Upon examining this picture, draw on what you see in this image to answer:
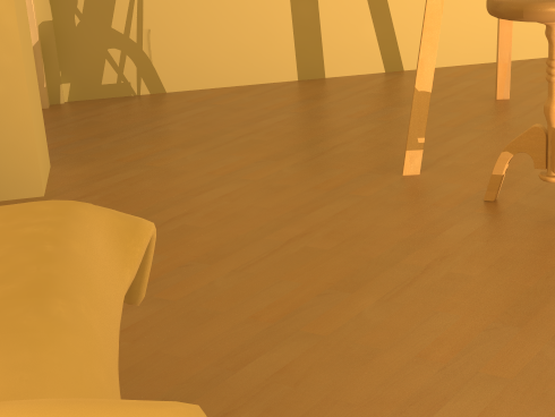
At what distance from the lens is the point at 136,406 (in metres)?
0.80

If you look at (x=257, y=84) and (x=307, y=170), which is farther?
(x=257, y=84)

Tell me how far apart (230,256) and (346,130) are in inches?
48.1

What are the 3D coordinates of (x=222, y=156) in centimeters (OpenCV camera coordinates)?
(-18, -17, 330)

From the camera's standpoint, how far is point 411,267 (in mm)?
2257

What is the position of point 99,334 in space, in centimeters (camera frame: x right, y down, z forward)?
(-20, 14, 114)

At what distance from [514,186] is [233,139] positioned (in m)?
1.11

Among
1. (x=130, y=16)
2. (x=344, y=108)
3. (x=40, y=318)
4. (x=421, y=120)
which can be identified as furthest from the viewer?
(x=130, y=16)

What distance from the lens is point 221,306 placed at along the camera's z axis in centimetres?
213

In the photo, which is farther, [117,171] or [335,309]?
[117,171]

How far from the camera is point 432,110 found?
3727mm

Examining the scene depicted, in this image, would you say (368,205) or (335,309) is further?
(368,205)

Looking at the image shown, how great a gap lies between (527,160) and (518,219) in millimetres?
547

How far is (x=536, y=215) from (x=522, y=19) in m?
0.51

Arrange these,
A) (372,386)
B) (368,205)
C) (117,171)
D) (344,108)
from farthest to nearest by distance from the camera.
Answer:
(344,108) → (117,171) → (368,205) → (372,386)

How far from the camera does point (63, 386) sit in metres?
0.94

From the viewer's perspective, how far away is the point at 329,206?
8.93ft

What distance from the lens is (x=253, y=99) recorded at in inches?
163

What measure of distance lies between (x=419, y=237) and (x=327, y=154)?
0.85m

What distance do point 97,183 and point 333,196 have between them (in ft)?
2.51

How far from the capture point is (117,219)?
1483mm

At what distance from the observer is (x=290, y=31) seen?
4.38 m

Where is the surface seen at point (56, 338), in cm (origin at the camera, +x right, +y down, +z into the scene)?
(-22, 13, 103)
